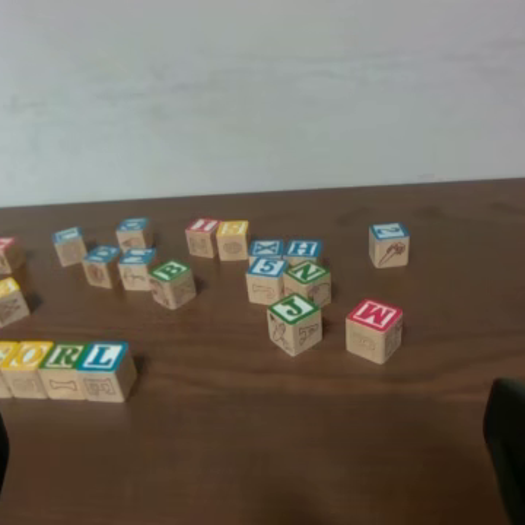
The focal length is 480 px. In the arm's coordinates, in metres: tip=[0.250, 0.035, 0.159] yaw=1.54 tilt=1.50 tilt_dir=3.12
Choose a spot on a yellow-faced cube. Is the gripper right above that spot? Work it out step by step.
Yellow-faced cube: at (21, 366)
Spot straight below the gripper: below the image
Gap right in the image ≈ -0.170 m
Gap up in the image ≈ 0.194 m
Image right, in the arm's axes = (cos(yaw), sin(yaw)) = (cos(1.54), sin(1.54)) = (0.031, 1.000)
Image up, in the arm's axes = (-sin(yaw), cos(yaw)) = (-1.000, 0.031)
Move = gap right * image right + gap up * image up = -0.170 * (0.031, 1.000) + 0.194 * (-1.000, 0.031) = (-0.199, -0.164) m
New position = tip + move = (0.250, 0.035) + (-0.199, -0.164) = (0.051, -0.129) m
Length of the move = sqrt((-0.199)^2 + (-0.164)^2) = 0.258 m
Lined up (within 0.02 m)? 0.258 >= 0.02, so no
